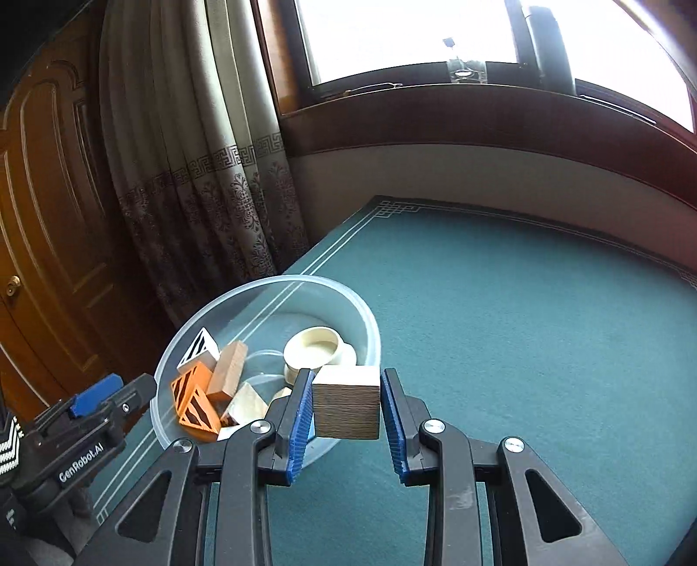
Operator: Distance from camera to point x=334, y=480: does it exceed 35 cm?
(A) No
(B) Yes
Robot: (A)
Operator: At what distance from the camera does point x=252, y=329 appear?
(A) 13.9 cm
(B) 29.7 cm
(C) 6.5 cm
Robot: (B)
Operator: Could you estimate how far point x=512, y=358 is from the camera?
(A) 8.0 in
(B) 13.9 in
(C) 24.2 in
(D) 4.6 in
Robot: (A)
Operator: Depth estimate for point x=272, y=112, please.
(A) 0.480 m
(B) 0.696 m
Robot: (A)
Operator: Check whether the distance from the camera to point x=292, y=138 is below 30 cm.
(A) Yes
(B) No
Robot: (B)
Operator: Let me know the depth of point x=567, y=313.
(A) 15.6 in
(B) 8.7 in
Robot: (B)
